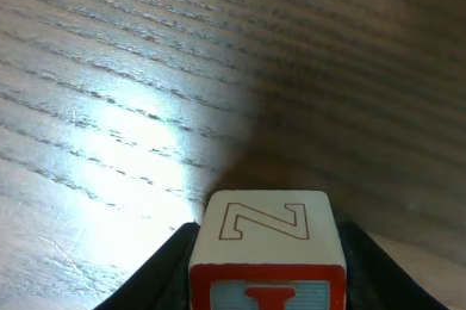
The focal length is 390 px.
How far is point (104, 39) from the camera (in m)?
0.093
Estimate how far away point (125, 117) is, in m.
0.097
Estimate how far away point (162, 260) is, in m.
0.074
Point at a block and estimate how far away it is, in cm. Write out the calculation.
Location: (268, 265)
Opposite edges: (191, 258), (343, 258)
Size in pixels = 343 - 191 = 152 px
Real size ≈ 2.9 cm
Depth = focal length · real size / size in pixels = 390 · 2.9 / 152 = 7.4 cm
